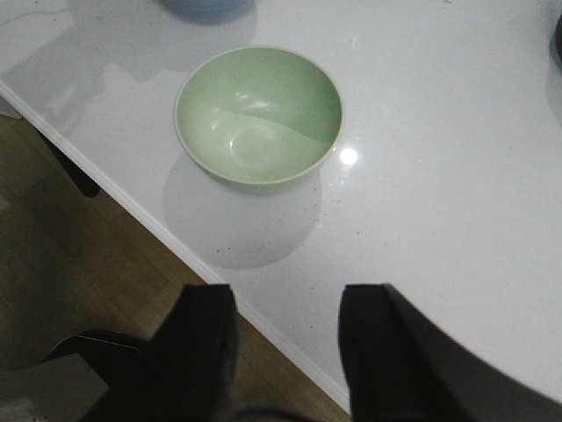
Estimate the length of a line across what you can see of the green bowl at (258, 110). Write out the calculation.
Real size ≈ 12.9 cm
Edges: (174, 115), (342, 115)
Apparent size = 342 - 174 = 168 px
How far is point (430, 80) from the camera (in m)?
0.43
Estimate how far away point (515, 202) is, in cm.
37.4
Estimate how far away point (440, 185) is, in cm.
38.0
